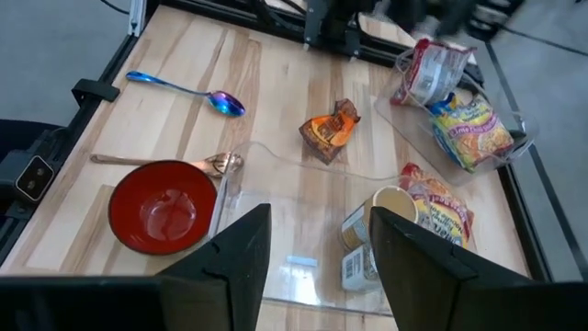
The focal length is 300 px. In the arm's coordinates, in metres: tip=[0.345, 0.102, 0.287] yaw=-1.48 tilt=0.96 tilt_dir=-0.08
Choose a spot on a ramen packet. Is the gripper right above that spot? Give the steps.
Ramen packet: at (450, 220)
Spot straight below the gripper: (242, 318)
Offset right in the image ≈ 0.295 m
Offset up in the image ≈ 0.137 m
Image right, in the arm's axes = (cos(yaw), sin(yaw)) = (cos(-1.48), sin(-1.48)) = (0.091, -0.996)
Image up, in the arm's axes = (-sin(yaw), cos(yaw)) = (0.996, 0.091)
Move = offset right × image right + offset up × image up = 0.295 × (0.091, -0.996) + 0.137 × (0.996, 0.091) = (0.163, -0.281) m
Goal = tip + move = (0.345, 0.102) + (0.163, -0.281) = (0.508, -0.179) m
Distance to move = √(0.163² + (-0.281)²) = 0.325 m
Lined up (within 0.02 m)? 0.325 ≥ 0.02, so no
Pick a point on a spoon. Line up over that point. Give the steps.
Spoon: at (223, 101)
Spot straight below the gripper: (242, 318)
Offset right in the image ≈ -0.065 m
Offset up in the image ≈ 0.313 m
Image right, in the arm's axes = (cos(yaw), sin(yaw)) = (cos(-1.48), sin(-1.48)) = (0.091, -0.996)
Image up, in the arm's axes = (-sin(yaw), cos(yaw)) = (0.996, 0.091)
Move = offset right × image right + offset up × image up = -0.065 × (0.091, -0.996) + 0.313 × (0.996, 0.091) = (0.306, 0.093) m
Goal = tip + move = (0.345, 0.102) + (0.306, 0.093) = (0.651, 0.195) m
Distance to move = √(0.306² + 0.093²) = 0.320 m
Lined up already (within 0.02 m)? 0.320 ≥ 0.02, so no
